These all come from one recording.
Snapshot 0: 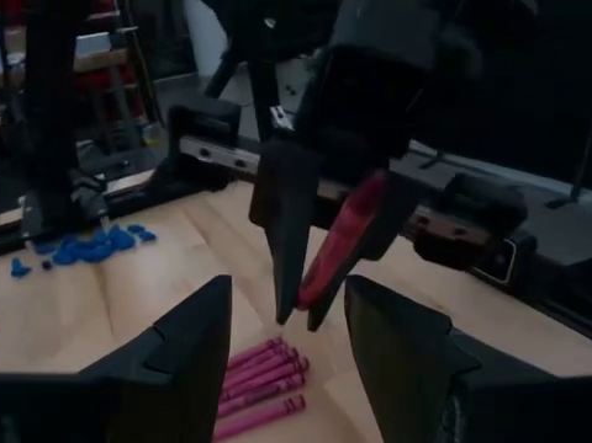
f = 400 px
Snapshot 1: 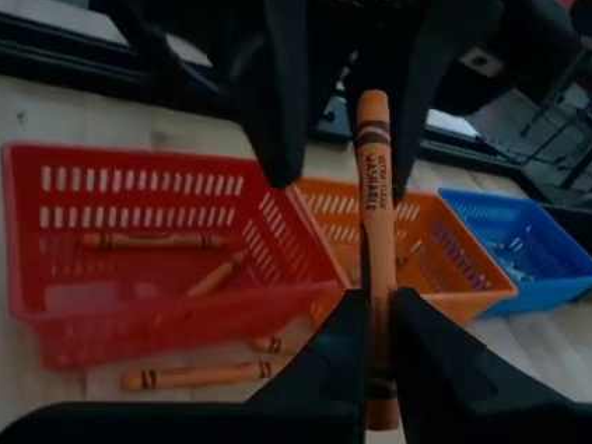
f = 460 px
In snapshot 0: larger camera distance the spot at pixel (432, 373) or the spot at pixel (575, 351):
The spot at pixel (575, 351)
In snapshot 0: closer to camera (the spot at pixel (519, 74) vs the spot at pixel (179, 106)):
The spot at pixel (179, 106)
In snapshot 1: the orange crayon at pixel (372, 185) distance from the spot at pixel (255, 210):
21.5 centimetres
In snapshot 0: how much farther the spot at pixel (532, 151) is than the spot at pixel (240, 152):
217.3 centimetres
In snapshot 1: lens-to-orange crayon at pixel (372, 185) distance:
11.3 centimetres
